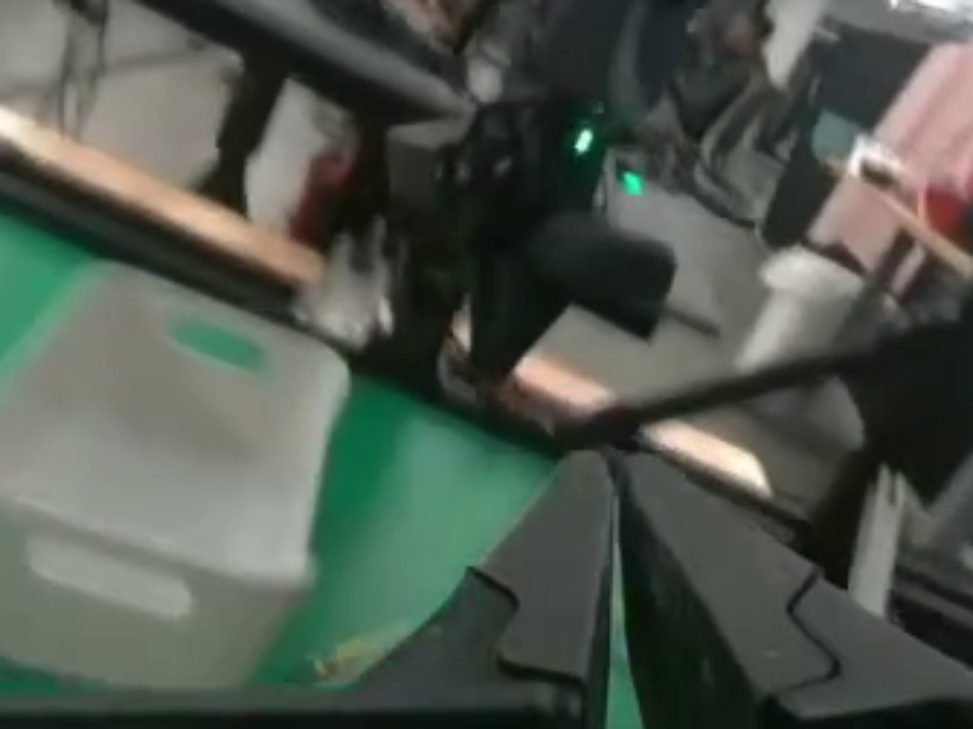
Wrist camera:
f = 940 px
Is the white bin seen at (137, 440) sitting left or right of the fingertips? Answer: left
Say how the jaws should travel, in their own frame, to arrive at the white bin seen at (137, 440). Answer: left: 21.8 centimeters / down: 16.7 centimeters / forward: 34.8 centimeters
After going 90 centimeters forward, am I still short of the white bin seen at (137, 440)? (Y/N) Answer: N
